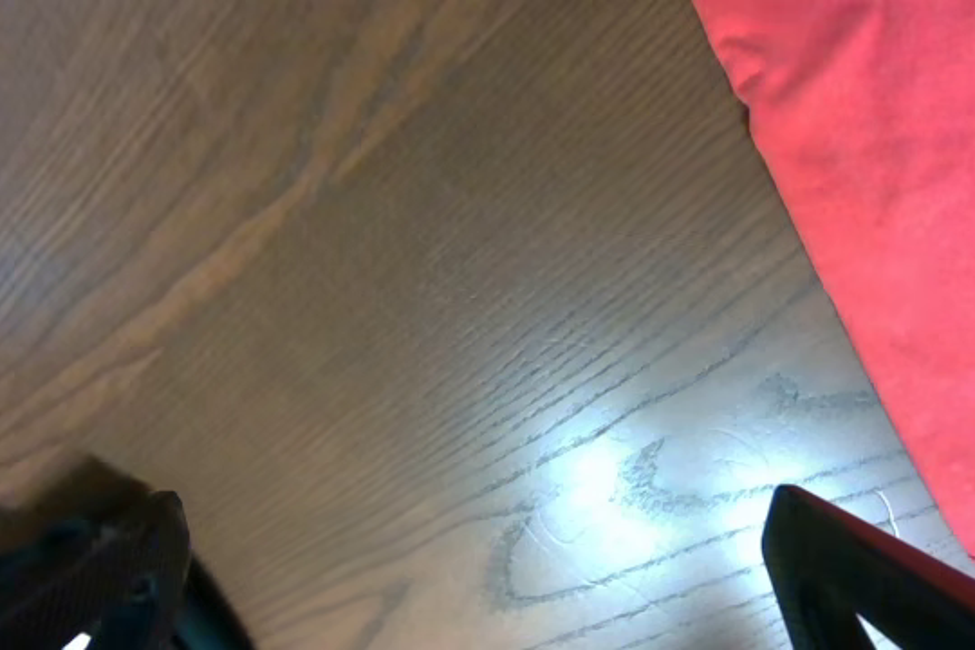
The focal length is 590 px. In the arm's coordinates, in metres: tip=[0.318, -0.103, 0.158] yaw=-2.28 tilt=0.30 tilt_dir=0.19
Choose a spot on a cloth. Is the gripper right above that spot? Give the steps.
Cloth: pixel (896, 89)
Where the gripper would land: (564, 311)
Offset right in the image ≈ 0.111 m
Offset up in the image ≈ 0.087 m
Image right, in the arm's axes = (cos(yaw), sin(yaw)) = (cos(-2.28), sin(-2.28)) = (-0.651, -0.759)
Image up, in the arm's axes = (-sin(yaw), cos(yaw)) = (0.759, -0.651)
Move = offset right × image right + offset up × image up = 0.111 × (-0.651, -0.759) + 0.087 × (0.759, -0.651) = (-0.006, -0.141) m
New position = tip + move = (0.318, -0.103) + (-0.006, -0.141) = (0.312, -0.244) m
Length of the move = √((-0.006)² + (-0.141)²) = 0.141 m
Lined up (within 0.02 m)? 0.141 ≥ 0.02, so no
